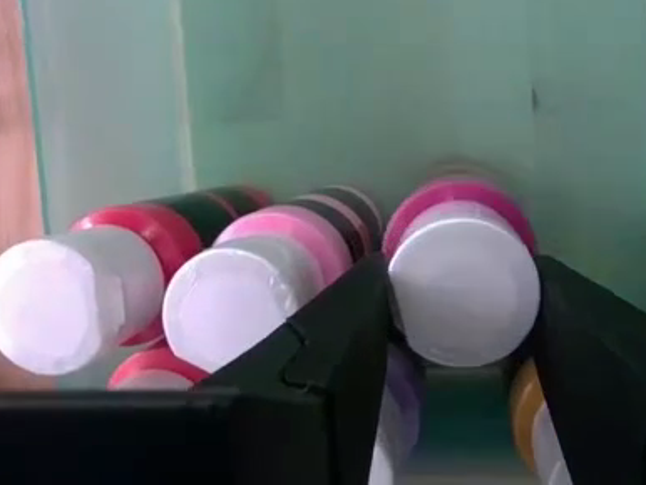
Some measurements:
[request] To center the gripper on the white cap at pixel (74, 283), go left or right?
[reply] left
[request] what depth is the white cap at pixel (74, 283) at
(Unit: metres)
[reply] 0.108m
